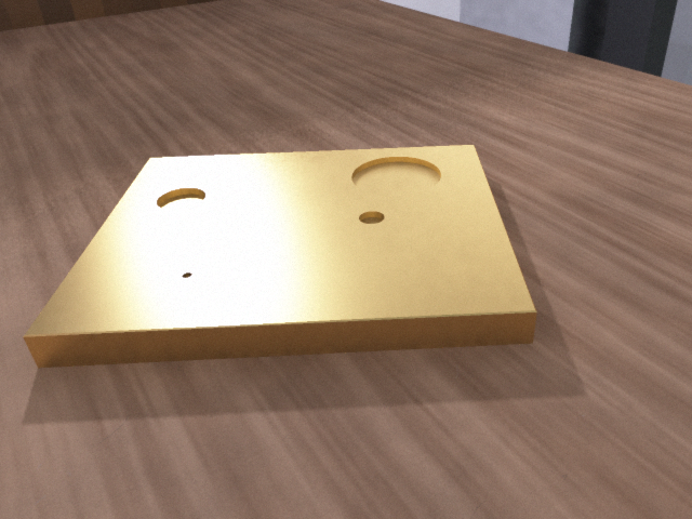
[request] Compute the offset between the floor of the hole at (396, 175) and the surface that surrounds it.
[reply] 0.3 centimetres
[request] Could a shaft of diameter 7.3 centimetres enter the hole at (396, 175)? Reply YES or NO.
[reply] NO
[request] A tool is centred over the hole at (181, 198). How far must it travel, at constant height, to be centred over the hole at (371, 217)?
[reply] 9.9 centimetres
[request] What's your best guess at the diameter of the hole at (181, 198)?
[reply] 2.4 centimetres
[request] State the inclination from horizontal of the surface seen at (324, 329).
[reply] 90°
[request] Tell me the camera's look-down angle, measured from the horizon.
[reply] 33°
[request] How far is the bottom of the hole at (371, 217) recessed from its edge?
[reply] 0.3 centimetres
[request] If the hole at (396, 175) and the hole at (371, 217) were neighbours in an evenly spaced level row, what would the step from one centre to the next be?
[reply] 4.6 centimetres
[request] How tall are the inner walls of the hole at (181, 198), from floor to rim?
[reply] 0.4 centimetres
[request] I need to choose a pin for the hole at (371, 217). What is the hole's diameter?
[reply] 1.2 centimetres
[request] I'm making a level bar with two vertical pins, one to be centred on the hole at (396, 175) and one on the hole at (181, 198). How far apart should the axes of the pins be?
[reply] 11.0 centimetres
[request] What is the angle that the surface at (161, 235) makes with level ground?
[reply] 0°
